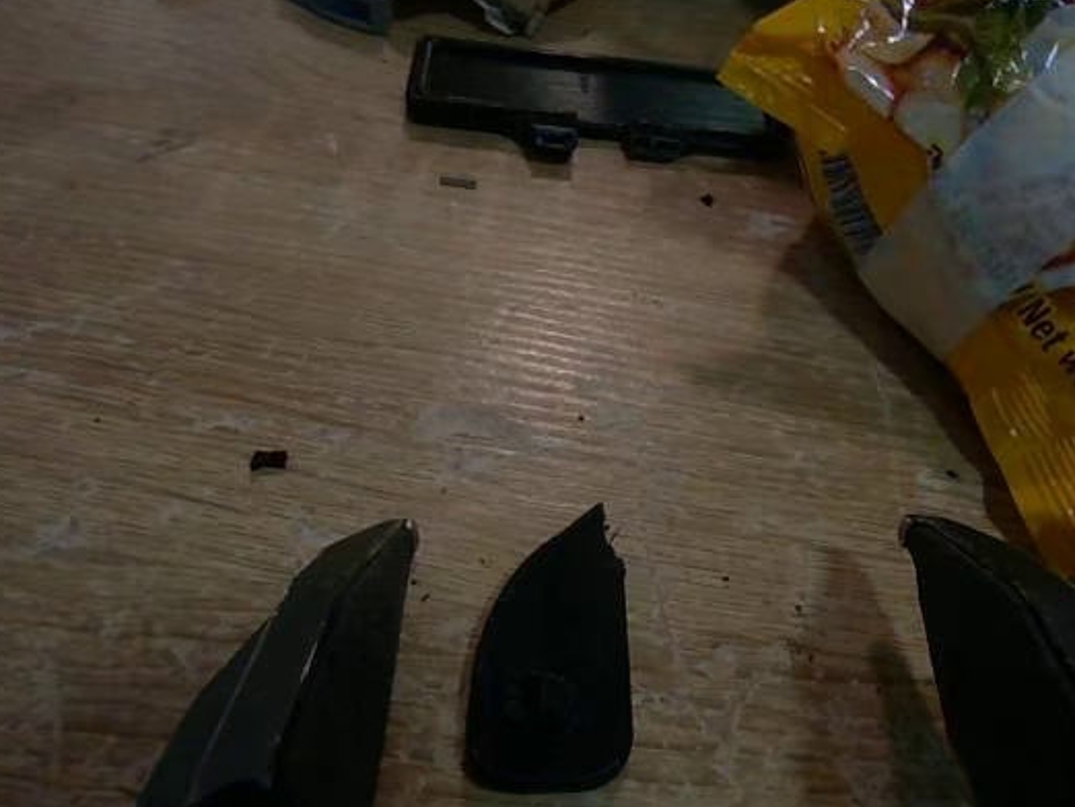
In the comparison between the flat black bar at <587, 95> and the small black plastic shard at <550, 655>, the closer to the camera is the small black plastic shard.
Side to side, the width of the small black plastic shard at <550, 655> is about 2 cm.
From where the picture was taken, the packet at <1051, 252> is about 13 cm away.
